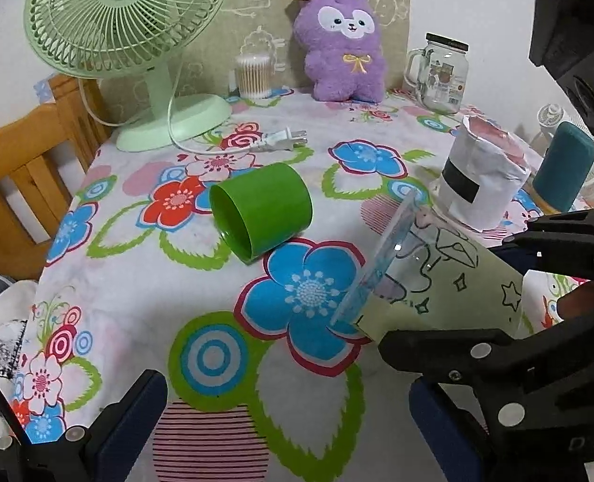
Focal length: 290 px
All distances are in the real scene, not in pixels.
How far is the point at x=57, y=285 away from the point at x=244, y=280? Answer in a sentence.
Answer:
From the point at x=57, y=285 to the point at x=244, y=280 it is 0.159 m.
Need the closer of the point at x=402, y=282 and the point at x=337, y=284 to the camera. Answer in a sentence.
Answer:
Comparing the point at x=402, y=282 with the point at x=337, y=284, the nearer to the camera is the point at x=402, y=282.
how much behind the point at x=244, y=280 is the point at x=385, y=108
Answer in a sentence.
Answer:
Along the optical axis, the point at x=385, y=108 is offset behind the point at x=244, y=280 by 0.232 m.
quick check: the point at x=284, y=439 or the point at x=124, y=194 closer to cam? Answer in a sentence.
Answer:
In the depth comparison of the point at x=284, y=439 and the point at x=124, y=194, the closer one is the point at x=284, y=439.
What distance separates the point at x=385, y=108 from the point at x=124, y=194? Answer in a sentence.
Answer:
The vector from the point at x=385, y=108 to the point at x=124, y=194 has a length of 0.375 m.
